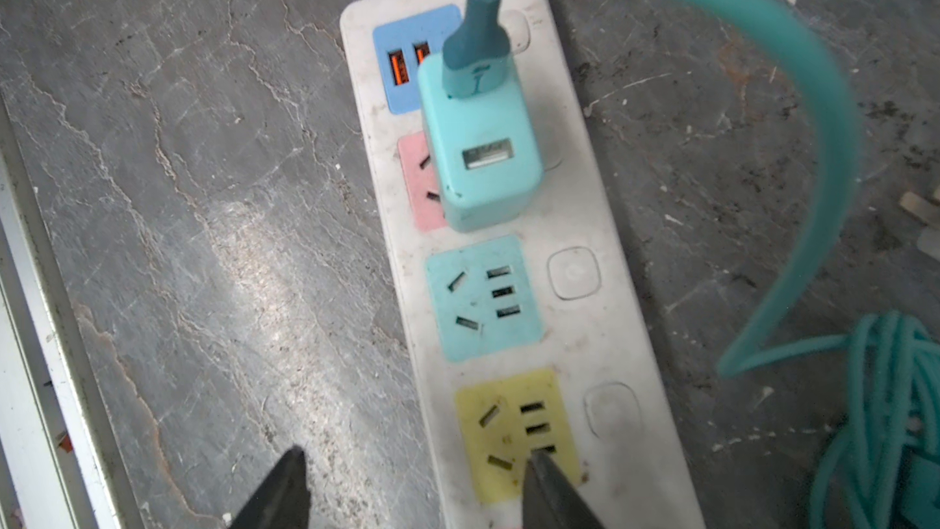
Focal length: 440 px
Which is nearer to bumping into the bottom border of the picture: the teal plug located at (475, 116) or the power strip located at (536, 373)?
the power strip
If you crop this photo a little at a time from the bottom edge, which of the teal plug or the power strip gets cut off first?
the power strip
